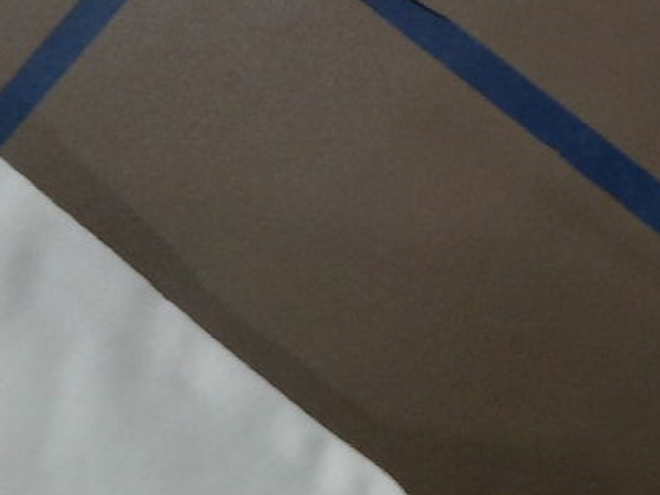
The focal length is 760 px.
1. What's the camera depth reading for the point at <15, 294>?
About 0.185m from the camera.
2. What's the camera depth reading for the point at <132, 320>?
About 0.178m from the camera.
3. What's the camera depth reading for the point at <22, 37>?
About 0.201m from the camera.
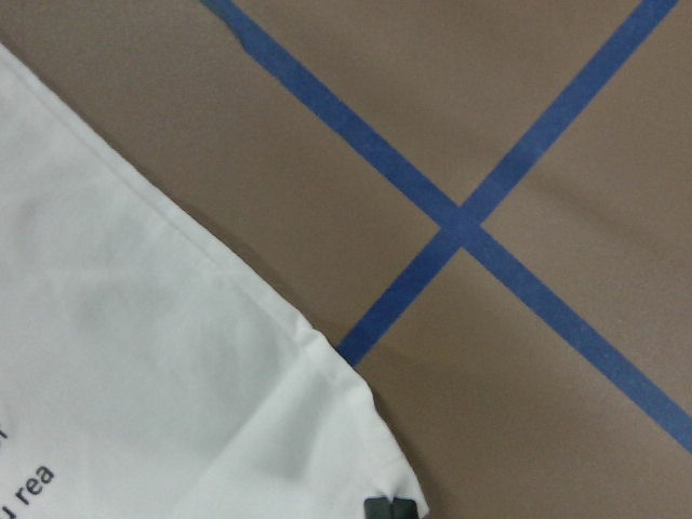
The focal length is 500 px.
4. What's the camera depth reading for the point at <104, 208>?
About 0.182m from the camera.
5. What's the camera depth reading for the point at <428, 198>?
About 0.183m from the camera.
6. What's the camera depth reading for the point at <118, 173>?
About 0.182m from the camera.
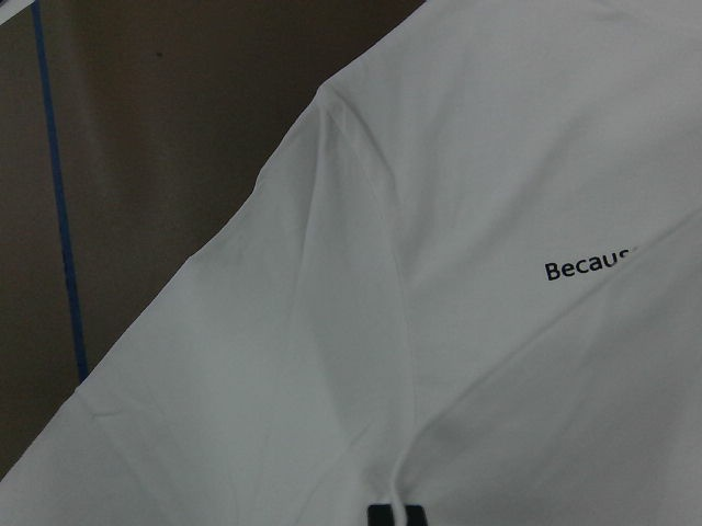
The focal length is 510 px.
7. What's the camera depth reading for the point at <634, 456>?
About 0.234m from the camera.
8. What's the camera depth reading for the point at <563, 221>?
About 0.257m from the camera.
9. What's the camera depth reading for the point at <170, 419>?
About 0.342m from the camera.
